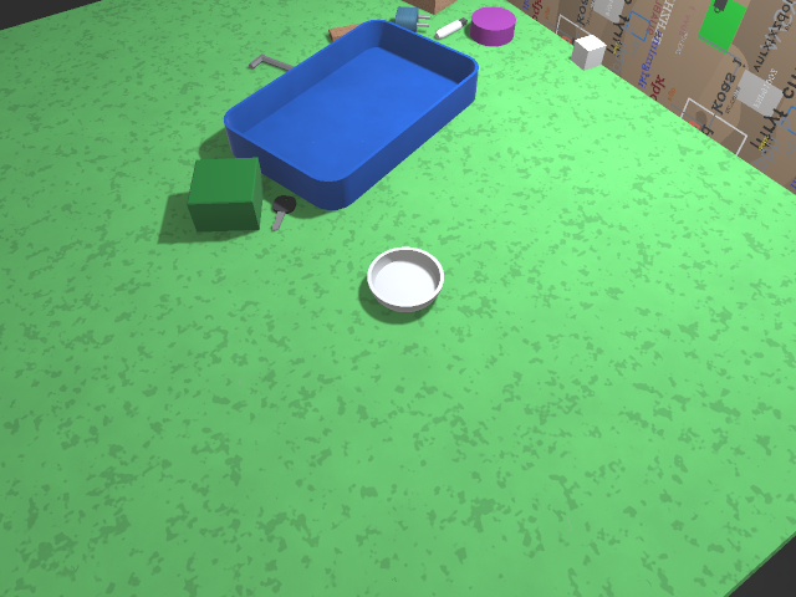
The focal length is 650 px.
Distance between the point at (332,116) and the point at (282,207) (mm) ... 149
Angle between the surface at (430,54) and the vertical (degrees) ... 0
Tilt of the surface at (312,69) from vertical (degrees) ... 0
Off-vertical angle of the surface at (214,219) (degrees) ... 0
